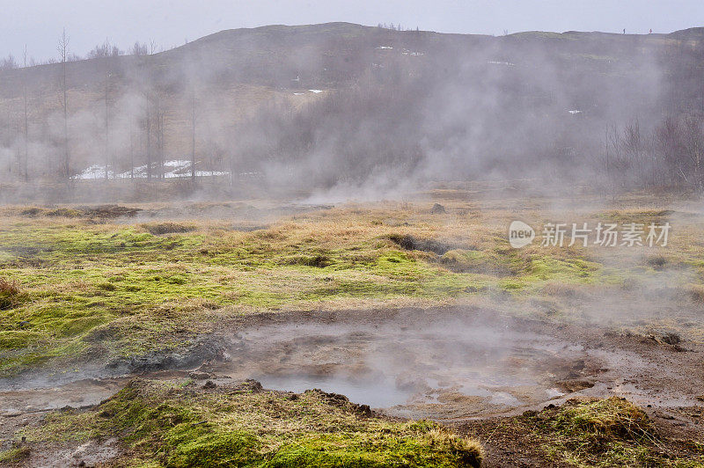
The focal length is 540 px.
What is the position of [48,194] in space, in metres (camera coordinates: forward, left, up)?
(50.47, 28.59, 3.69)

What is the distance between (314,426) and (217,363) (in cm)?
365

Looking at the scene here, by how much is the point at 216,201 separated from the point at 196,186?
1155 cm

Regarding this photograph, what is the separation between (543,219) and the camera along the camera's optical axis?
30188 mm

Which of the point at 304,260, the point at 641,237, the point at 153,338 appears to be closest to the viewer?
the point at 153,338

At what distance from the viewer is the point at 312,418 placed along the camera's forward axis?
605cm

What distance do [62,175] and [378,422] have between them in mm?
65640

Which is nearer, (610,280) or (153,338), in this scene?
(153,338)

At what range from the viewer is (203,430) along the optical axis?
5691 millimetres

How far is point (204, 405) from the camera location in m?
6.43

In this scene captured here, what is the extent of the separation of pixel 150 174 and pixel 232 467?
211ft

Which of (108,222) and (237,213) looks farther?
(237,213)

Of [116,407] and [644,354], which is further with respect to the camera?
[644,354]

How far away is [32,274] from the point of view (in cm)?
1441

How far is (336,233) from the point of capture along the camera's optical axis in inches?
894

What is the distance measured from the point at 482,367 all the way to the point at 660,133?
58.9 metres

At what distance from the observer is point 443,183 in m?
61.3

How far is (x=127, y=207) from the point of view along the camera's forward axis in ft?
133

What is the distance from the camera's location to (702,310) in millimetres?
12297

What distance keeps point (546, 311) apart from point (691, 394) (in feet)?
16.2

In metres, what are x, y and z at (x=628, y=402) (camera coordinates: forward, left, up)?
(6.43, -3.33, -2.02)

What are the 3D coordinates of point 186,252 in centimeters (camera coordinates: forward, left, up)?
(1964, 609, -66)

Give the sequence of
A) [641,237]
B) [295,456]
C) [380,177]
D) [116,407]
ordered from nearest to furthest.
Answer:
1. [295,456]
2. [116,407]
3. [641,237]
4. [380,177]
